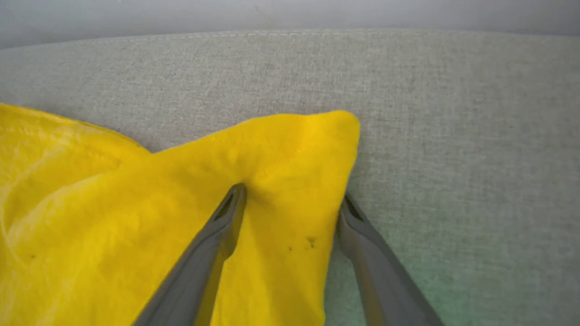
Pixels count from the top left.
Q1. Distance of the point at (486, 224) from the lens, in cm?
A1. roughly 9.1 cm

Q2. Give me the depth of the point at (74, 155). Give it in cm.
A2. roughly 14.6 cm

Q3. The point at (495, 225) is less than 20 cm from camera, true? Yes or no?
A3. yes

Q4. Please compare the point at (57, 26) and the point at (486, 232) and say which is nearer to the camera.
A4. the point at (486, 232)

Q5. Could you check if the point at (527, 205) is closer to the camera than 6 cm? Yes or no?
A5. no

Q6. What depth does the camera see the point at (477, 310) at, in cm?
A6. roughly 9.0 cm

